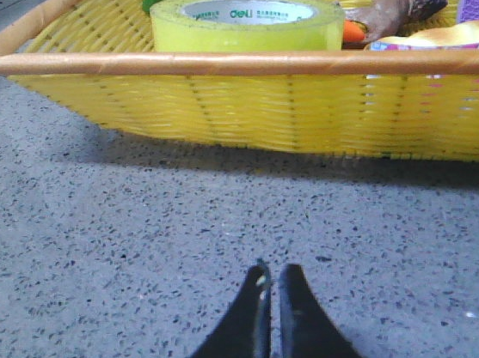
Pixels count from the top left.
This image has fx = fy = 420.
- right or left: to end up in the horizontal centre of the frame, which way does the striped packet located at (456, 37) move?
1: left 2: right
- 1: left
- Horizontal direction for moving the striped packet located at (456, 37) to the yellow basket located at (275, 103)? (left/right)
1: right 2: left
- 2: left
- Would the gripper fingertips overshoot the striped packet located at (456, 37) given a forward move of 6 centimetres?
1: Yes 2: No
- 2: No
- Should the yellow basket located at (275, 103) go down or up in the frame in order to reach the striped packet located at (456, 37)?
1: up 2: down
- 1: up
